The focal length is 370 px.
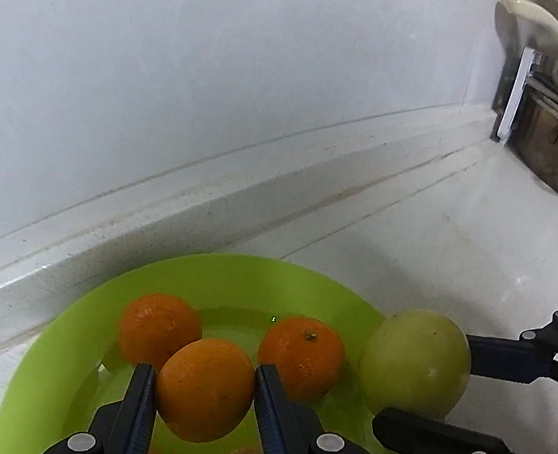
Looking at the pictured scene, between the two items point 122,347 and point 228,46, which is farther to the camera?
point 228,46

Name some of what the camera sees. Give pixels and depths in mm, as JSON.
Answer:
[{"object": "lime green plate", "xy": [43, 389], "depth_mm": 136}]

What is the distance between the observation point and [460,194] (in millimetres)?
357

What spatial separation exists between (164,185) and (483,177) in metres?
0.376

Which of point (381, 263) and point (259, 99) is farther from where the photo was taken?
point (381, 263)

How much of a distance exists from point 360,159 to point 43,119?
0.239 m

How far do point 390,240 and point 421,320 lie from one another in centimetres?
15.4

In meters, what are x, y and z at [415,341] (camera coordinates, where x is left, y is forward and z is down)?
(-0.053, 0.127, 0.040)

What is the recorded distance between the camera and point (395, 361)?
0.411 feet

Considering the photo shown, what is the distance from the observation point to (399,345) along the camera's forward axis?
0.421ft

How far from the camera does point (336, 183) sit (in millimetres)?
298

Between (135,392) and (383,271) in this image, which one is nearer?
(135,392)

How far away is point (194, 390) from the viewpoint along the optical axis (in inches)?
3.68

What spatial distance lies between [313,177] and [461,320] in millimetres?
149

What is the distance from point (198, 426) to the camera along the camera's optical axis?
0.301ft

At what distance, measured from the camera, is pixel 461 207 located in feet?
1.109

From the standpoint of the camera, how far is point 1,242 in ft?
0.499

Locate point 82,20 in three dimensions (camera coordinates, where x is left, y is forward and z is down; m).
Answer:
(0.078, 0.125, -0.094)
